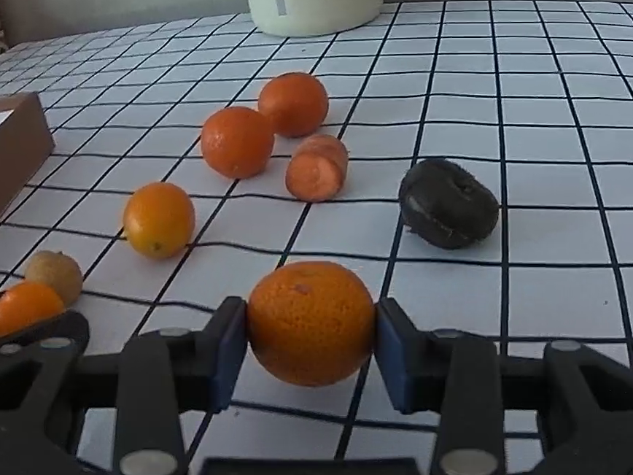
From the viewpoint of someone looking out from the camera, is the dark fruit at [447, 207] on their right or left? right
Moving sideways, through which edge could the dark fruit at [447, 207] leave the frame only after the longer trip: left or right? left
Were the two exactly the same model, which would appear tinier in this gripper's view, the dark fruit at [447, 207] or the orange at [309, 316]? the dark fruit
Sorting by position in the frame with the lowest in the image listed first, which of the orange at [309, 316] or the dark fruit at [447, 207] comes first? the orange
